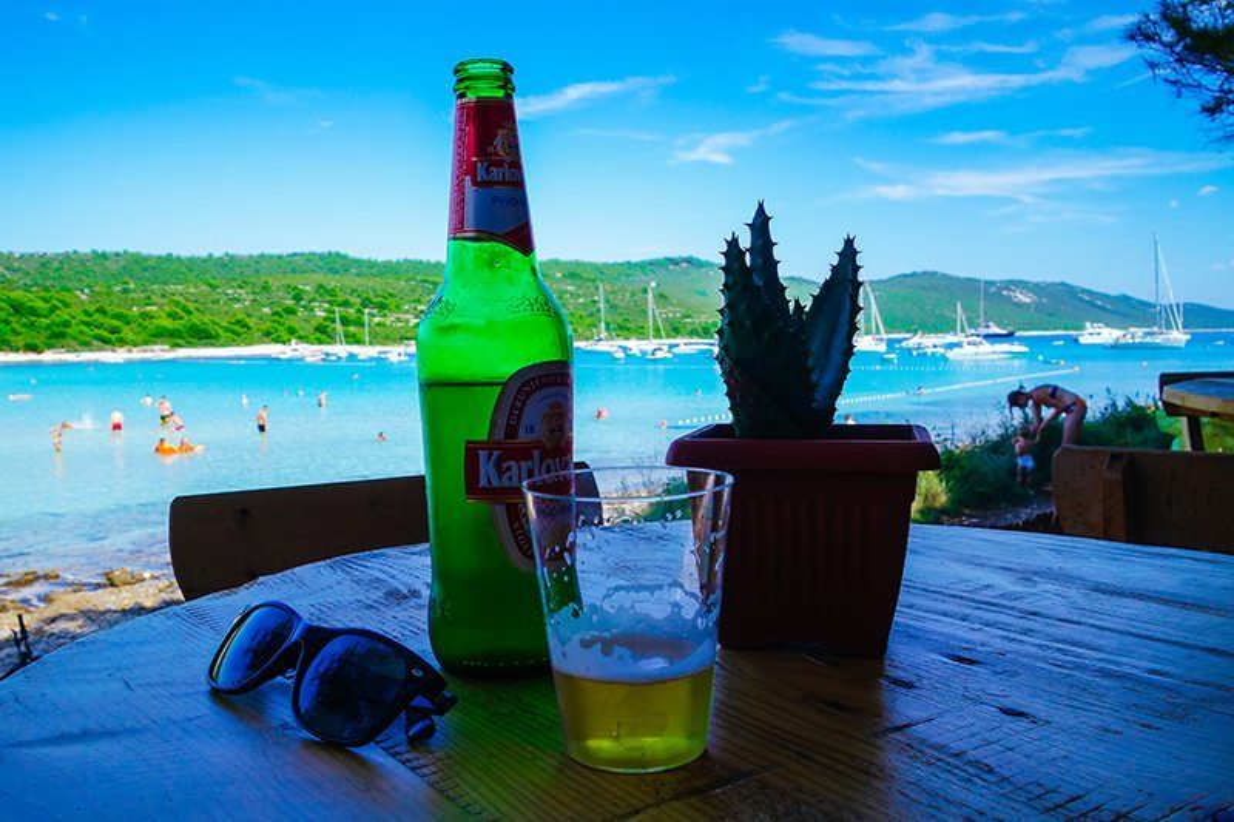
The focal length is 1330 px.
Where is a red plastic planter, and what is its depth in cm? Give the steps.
Position in the image: (815, 531)
Opposite edges: (799, 642), (833, 426)
Size in pixels = sqrt((833 - 799)**2 + (642 - 426)**2) = 219 px
Physical size ~ 10.1 cm
Distance from the camera = focal length * physical size / size in pixels = 1330 * 10.1 / 219 = 61.3 cm
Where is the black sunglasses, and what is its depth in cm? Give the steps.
Position in the image: (330, 676)
Opposite edges: (222, 642), (448, 710)
Size in pixels = sqrt((448 - 222)**2 + (710 - 642)**2) = 236 px
Physical size ~ 9.7 cm
Distance from the camera = focal length * physical size / size in pixels = 1330 * 9.7 / 236 = 54.7 cm
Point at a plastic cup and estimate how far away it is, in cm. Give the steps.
Position in the image: (631, 606)
Opposite edges: (628, 468), (637, 770)
Size in pixels = sqrt((637 - 628)**2 + (770 - 468)**2) = 302 px
Physical size ~ 11.3 cm
Distance from the camera = focal length * physical size / size in pixels = 1330 * 11.3 / 302 = 49.8 cm
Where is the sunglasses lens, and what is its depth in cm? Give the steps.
Position in the image: (350, 687)
Opposite edges: (310, 728), (389, 646)
Size in pixels = sqrt((389 - 310)**2 + (728 - 646)**2) = 114 px
Physical size ~ 4.6 cm
Distance from the camera = focal length * physical size / size in pixels = 1330 * 4.6 / 114 = 53.7 cm
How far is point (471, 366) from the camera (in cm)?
62.2
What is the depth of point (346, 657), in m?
0.550
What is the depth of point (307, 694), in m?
0.546
